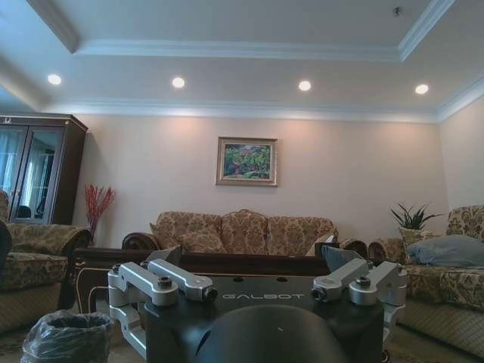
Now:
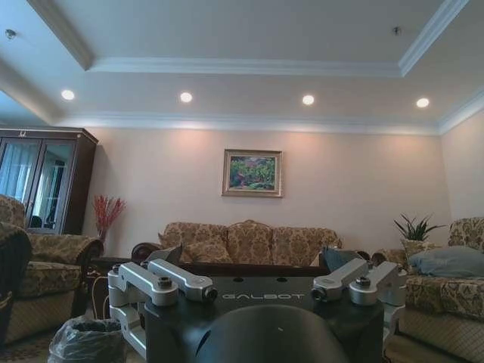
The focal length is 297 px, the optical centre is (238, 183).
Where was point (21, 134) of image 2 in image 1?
[6, 120]
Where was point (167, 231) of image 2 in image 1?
[159, 220]
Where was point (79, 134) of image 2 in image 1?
[67, 121]
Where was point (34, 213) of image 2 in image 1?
[22, 203]
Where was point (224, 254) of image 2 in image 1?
[218, 244]
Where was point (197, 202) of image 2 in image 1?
[191, 191]
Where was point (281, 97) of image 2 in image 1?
[277, 83]
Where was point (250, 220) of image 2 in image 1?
[245, 209]
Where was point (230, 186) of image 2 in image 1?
[224, 175]
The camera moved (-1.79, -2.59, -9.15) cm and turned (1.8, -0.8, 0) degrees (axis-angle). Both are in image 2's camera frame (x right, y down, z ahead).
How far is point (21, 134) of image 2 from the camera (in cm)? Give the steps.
Match in image 1: (6, 120)
Lens distortion: small
With the camera's turn undone = (6, 120) rotated by (-1.8, 0.8, 0) degrees = (14, 130)
Disparity in x = 14 − 21 = -7 px, too small to triangulate
Depth by eye ≈ 370.4 cm
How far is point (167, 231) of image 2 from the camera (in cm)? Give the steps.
Match in image 1: (159, 220)
Lens distortion: small
With the camera's turn undone = (159, 220) rotated by (-1.8, 0.8, 0) degrees = (163, 229)
Disparity in x = 163 − 167 = -4 px, too small to triangulate
Depth by eye ≈ 348.9 cm
